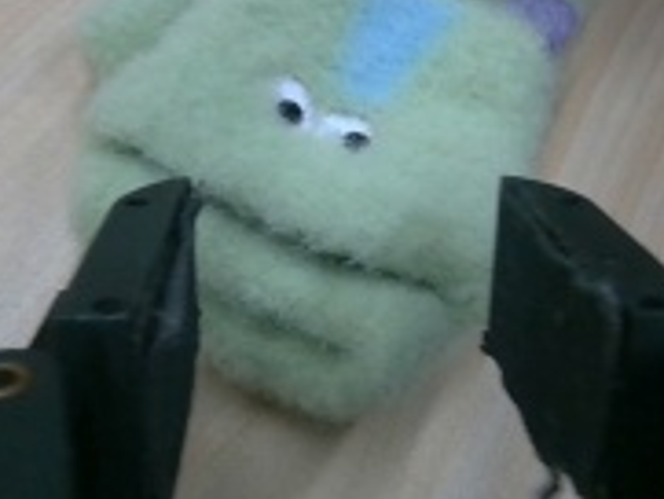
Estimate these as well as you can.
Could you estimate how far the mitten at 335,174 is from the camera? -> 4.1 inches.
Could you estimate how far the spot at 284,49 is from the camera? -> 4.6 inches.
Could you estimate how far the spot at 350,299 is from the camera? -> 3.9 inches.
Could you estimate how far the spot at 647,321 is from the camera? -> 2.6 inches.
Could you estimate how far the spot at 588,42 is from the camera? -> 6.6 inches.
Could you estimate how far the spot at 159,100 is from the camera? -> 3.9 inches.
